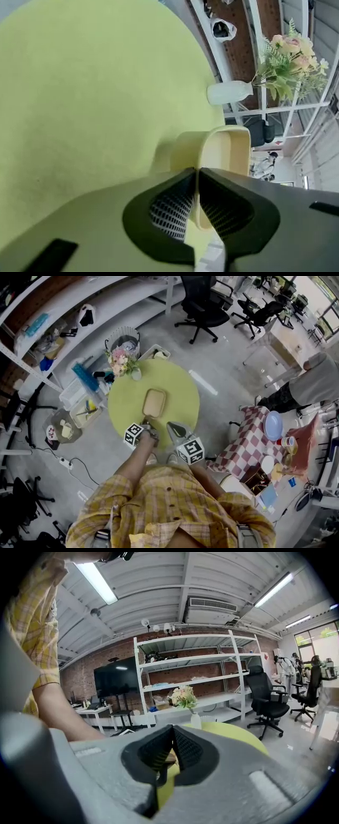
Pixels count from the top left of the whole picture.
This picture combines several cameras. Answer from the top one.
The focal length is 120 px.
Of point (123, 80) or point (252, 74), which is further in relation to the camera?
point (252, 74)

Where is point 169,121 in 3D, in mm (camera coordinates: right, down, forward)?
(0, -23, 209)

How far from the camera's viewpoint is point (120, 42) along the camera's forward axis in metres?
0.128

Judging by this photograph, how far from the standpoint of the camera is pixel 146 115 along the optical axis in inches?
6.68

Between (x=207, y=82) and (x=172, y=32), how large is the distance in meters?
0.201

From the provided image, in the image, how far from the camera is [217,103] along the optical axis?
1.151 ft

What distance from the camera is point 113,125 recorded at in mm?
133

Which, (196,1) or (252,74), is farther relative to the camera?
(252,74)

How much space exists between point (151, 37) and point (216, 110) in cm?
33.6

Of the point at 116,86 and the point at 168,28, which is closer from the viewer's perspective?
the point at 116,86

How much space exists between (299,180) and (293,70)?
5.553 metres

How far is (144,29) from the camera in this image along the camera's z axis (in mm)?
153

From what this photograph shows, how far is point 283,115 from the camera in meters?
1.826

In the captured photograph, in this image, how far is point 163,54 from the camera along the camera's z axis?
7.52 inches

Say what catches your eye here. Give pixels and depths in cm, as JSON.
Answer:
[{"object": "flowers", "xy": [290, 65], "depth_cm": 16.6}]

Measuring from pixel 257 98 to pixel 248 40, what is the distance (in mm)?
1294

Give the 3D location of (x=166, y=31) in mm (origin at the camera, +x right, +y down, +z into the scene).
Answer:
(-14, -201, 195)

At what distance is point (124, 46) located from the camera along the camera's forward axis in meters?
0.133
